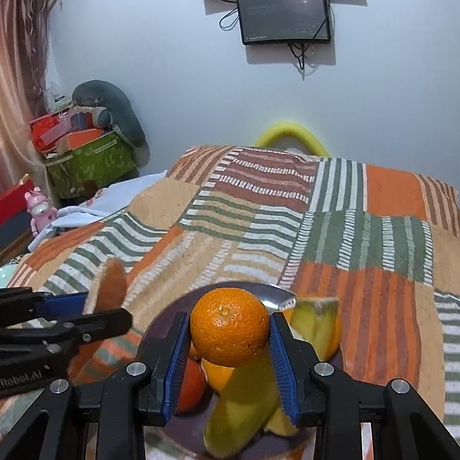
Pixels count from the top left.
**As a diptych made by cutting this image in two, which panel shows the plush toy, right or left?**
left

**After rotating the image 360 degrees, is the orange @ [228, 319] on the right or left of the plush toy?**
right

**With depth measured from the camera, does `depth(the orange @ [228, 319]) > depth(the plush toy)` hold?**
no

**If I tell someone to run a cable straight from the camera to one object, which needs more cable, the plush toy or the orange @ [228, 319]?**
the plush toy

